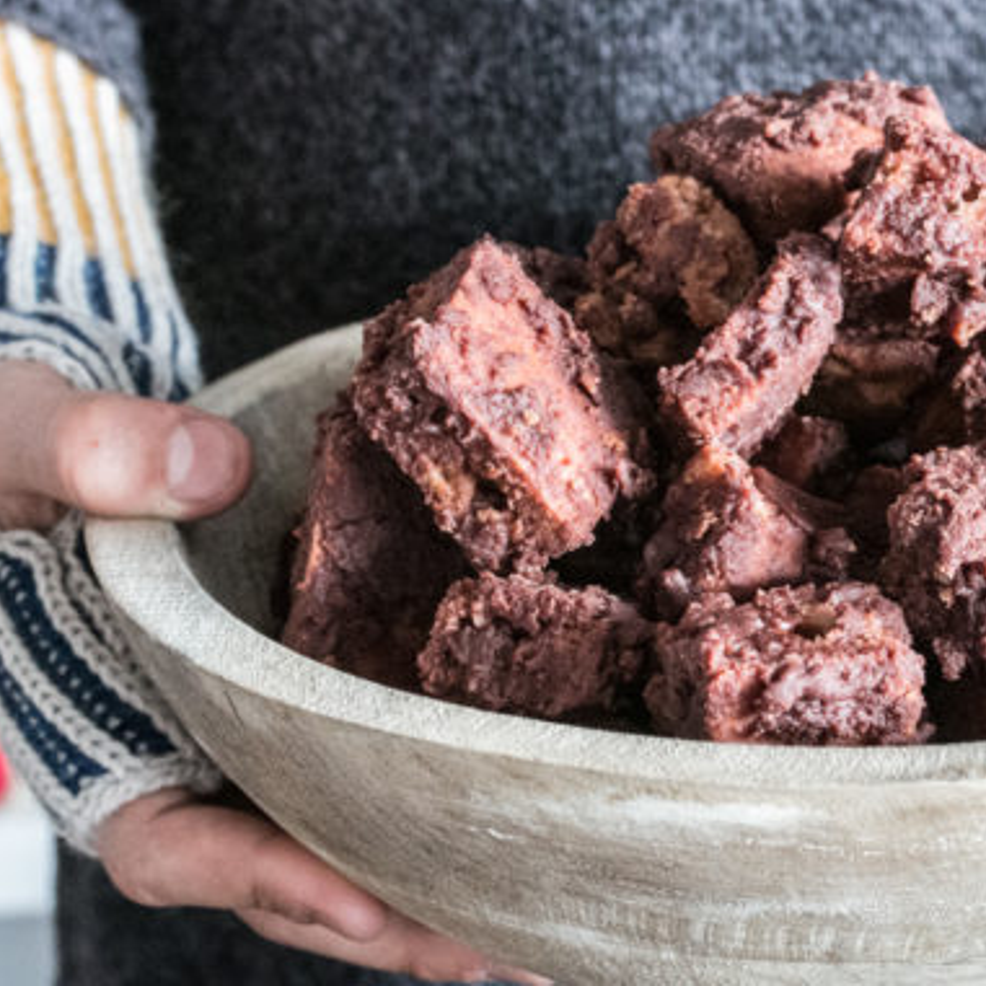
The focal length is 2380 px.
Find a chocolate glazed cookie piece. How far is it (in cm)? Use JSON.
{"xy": [500, 412], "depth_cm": 40.5}
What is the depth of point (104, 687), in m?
0.46
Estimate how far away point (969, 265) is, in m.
0.41
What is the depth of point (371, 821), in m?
0.38
